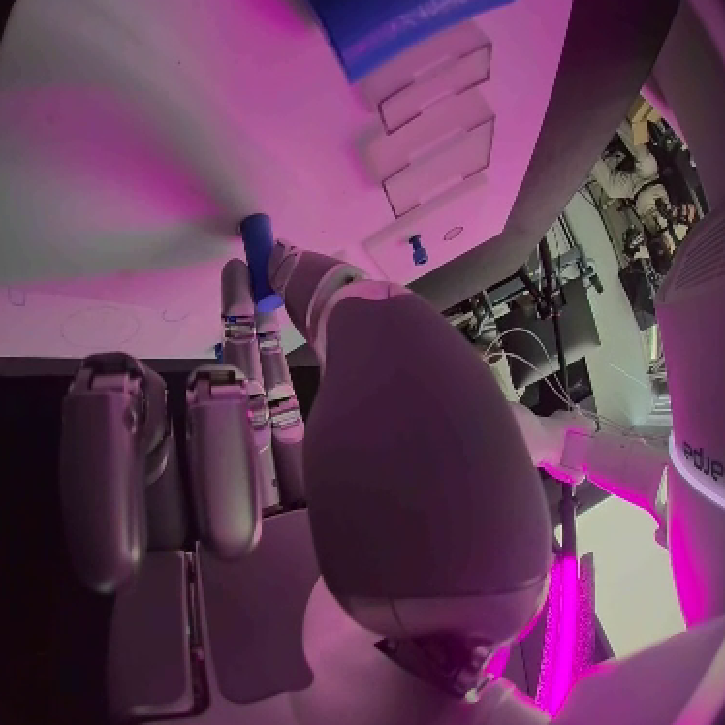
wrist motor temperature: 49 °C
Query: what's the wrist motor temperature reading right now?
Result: the wrist motor is reading 49 °c.
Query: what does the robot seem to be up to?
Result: picking up or placing a blue cylinder
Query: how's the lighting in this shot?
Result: strong pink-purple tint, with dark areas
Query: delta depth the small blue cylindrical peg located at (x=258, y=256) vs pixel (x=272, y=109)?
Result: Around 3.8 cm
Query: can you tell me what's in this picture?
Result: a robot hand is pinching a blue cylinder over a pale table bathed in pink light, with another small blue object and some outlined shapes on the table and a cluttered room behind.
